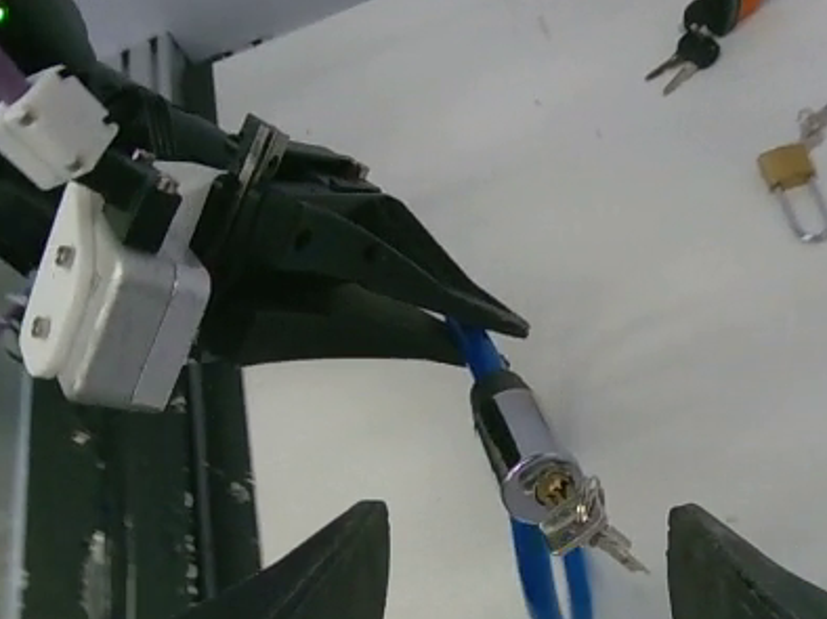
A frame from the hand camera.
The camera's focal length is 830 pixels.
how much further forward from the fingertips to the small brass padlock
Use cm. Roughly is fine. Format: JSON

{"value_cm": 38}

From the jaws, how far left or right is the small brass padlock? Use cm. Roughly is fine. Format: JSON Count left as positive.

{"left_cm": -16}

